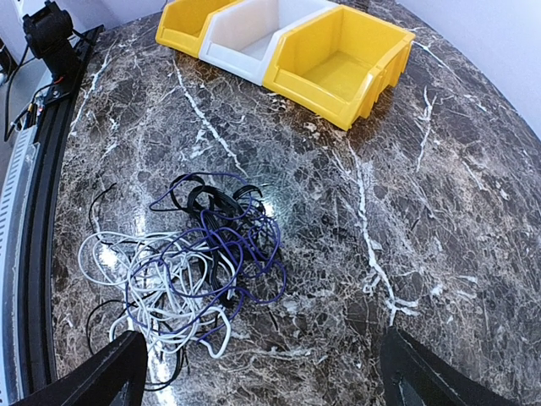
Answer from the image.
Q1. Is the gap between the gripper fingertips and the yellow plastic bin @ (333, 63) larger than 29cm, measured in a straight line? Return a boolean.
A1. true

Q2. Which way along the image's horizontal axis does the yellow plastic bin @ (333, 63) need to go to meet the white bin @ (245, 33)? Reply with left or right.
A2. left

